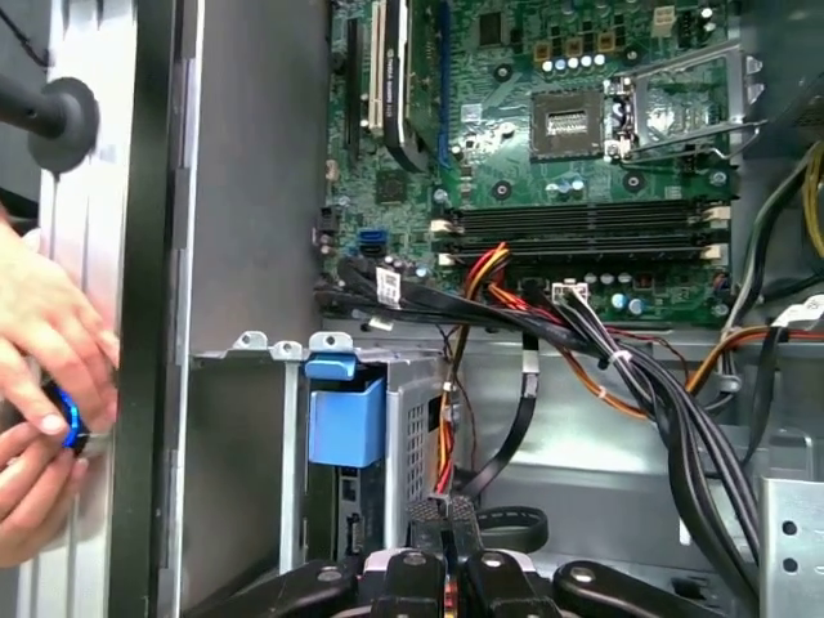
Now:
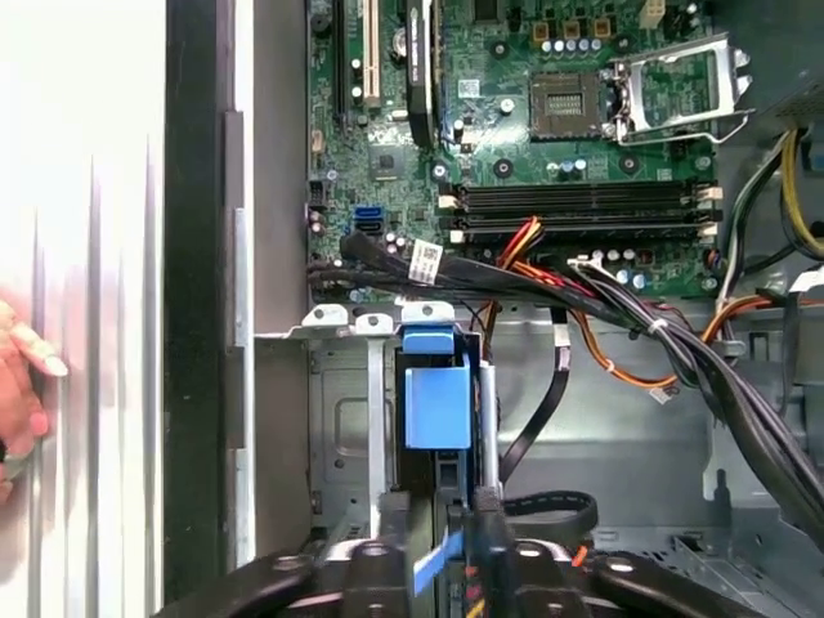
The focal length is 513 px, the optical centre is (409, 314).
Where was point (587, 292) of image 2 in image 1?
[554, 319]
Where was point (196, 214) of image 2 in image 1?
[147, 255]
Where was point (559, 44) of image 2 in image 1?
[560, 62]
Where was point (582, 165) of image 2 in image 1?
[580, 185]
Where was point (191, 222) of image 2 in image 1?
[143, 261]
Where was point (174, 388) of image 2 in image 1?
[126, 396]
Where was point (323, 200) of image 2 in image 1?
[333, 224]
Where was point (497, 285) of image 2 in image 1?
[457, 310]
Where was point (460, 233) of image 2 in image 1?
[447, 256]
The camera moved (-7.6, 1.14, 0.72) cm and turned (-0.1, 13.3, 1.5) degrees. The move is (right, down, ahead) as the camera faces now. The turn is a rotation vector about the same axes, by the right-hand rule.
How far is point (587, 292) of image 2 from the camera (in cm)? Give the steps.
Same point in image 1: (554, 319)
Lens distortion: small
Without the rotation = (554, 319) rotated by (0.1, -13.3, -1.5) degrees = (431, 316)
Parallax in x = 431 − 587 = -156 px
Pixels from centre = 431 − 409 = 22 px
Depth = (focal length × move right − pixels from centre × move ahead) ÷ parallax = (513 × (-7.6) − 22 × 0.72) ÷ (-156) = (-3898.8 − 15.84) ÷ (-156) = -3914.64 ÷ (-156) = 25.1 cm
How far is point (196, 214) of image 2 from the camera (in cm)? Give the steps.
Same point in image 1: (147, 255)
Lens distortion: small
Without the rotation = (147, 255) rotated by (0.1, -13.3, -1.5) degrees = (-29, 254)
Parallax in x = -29 − 196 = -225 px
Pixels from centre = -29 − 409 = -438 px
Depth = (focal length × move right − pixels from centre × move ahead) ÷ parallax = (513 × (-7.6) − (-438) × 0.72) ÷ (-225) = (-3898.8 − (-315.36)) ÷ (-225) = -3583.44 ÷ (-225) = 15.9 cm
